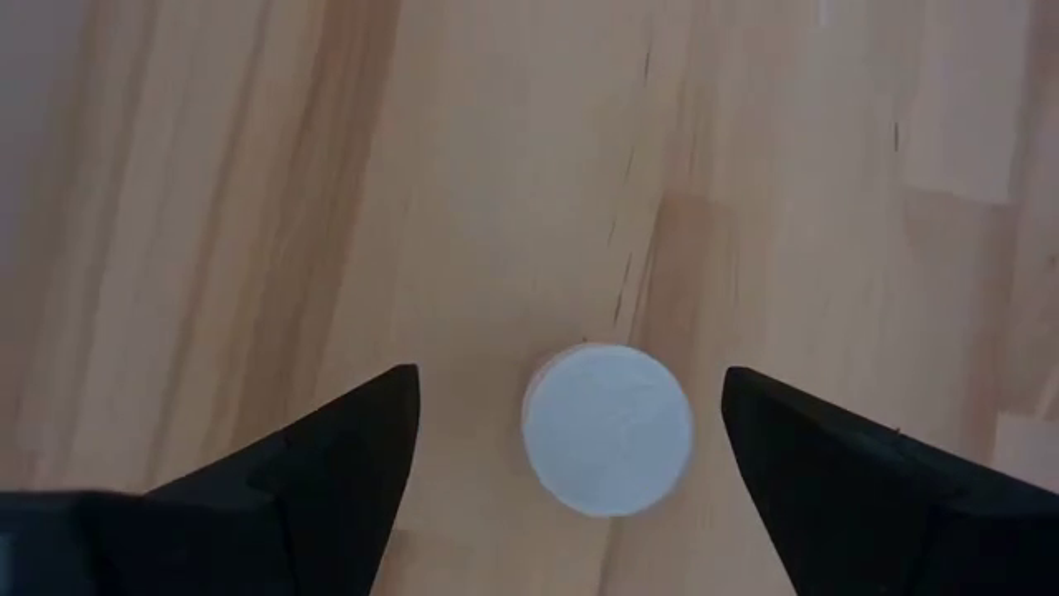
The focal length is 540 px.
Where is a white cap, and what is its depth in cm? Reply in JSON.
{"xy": [608, 426], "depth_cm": 11.9}
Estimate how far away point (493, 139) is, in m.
0.202
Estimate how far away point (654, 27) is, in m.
0.207
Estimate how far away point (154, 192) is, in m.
0.196
